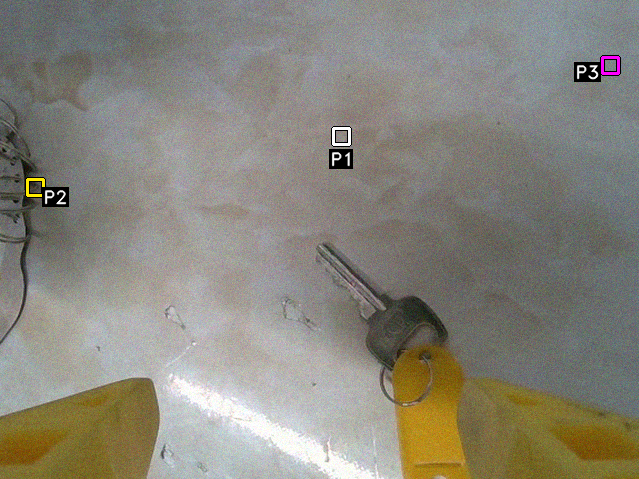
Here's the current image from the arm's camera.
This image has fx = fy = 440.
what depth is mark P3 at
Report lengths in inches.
5.3 inches

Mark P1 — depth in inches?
6.2 inches

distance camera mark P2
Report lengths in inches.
8.0 inches

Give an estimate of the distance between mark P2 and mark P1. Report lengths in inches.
5.9 inches

